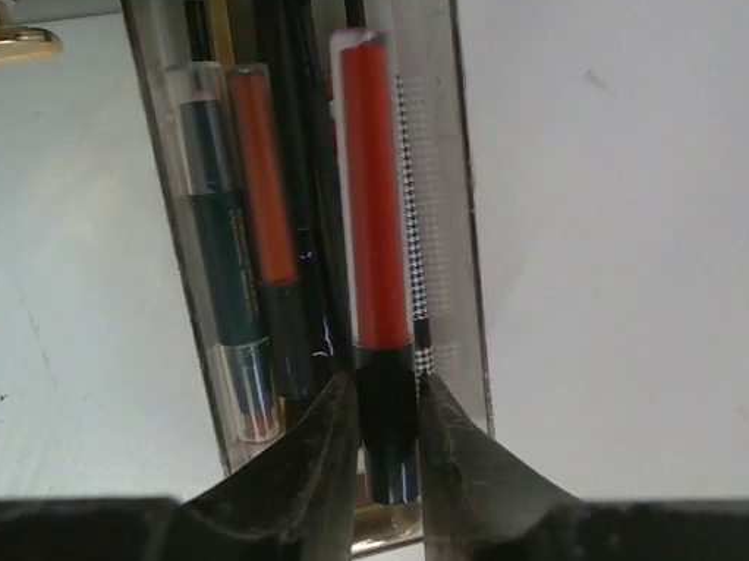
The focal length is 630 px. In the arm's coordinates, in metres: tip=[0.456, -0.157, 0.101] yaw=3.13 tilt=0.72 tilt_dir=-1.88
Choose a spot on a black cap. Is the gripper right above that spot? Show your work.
Black cap: pixel (387, 421)
Going straight down, the gripper lands at: (387, 387)
Gap right in the picture ≈ -0.003 m
Gap up in the picture ≈ -0.004 m
Picture right, in the arm's axes = (cos(yaw), sin(yaw)) = (cos(3.13), sin(3.13)) = (-1.000, 0.012)
Picture up, in the arm's axes = (-sin(yaw), cos(yaw)) = (-0.012, -1.000)
Move = gap right × picture right + gap up × picture up = -0.003 × (-1.000, 0.012) + (-0.004) × (-0.012, -1.000) = (0.003, 0.004) m
Goal = tip + move = (0.456, -0.157) + (0.003, 0.004) = (0.459, -0.153) m
Length of the move = √(0.003² + 0.004²) = 0.005 m
Lined up (within 0.02 m)? 0.005 < 0.02, so yes
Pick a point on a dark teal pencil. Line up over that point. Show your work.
Dark teal pencil: pixel (210, 221)
Going straight down, the gripper lands at: (387, 387)
Gap right in the picture ≈ -0.039 m
Gap up in the picture ≈ 0.037 m
Picture right, in the arm's axes = (cos(yaw), sin(yaw)) = (cos(3.13), sin(3.13)) = (-1.000, 0.012)
Picture up, in the arm's axes = (-sin(yaw), cos(yaw)) = (-0.012, -1.000)
Move = gap right × picture right + gap up × picture up = -0.039 × (-1.000, 0.012) + 0.037 × (-0.012, -1.000) = (0.039, -0.037) m
Goal = tip + move = (0.456, -0.157) + (0.039, -0.037) = (0.495, -0.194) m
Length of the move = √(0.039² + (-0.037)²) = 0.054 m
Already lined up (within 0.02 m)? 0.054 ≥ 0.02, so no
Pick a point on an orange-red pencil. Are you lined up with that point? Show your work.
Orange-red pencil: pixel (261, 179)
Going straight down, the gripper lands at: (387, 387)
Gap right in the picture ≈ -0.024 m
Gap up in the picture ≈ 0.049 m
Picture right, in the arm's axes = (cos(yaw), sin(yaw)) = (cos(3.13), sin(3.13)) = (-1.000, 0.012)
Picture up, in the arm's axes = (-sin(yaw), cos(yaw)) = (-0.012, -1.000)
Move = gap right × picture right + gap up × picture up = -0.024 × (-1.000, 0.012) + 0.049 × (-0.012, -1.000) = (0.023, -0.049) m
Goal = tip + move = (0.456, -0.157) + (0.023, -0.049) = (0.479, -0.206) m
Length of the move = √(0.023² + (-0.049)²) = 0.054 m
Lined up (within 0.02 m)? 0.054 ≥ 0.02, so no
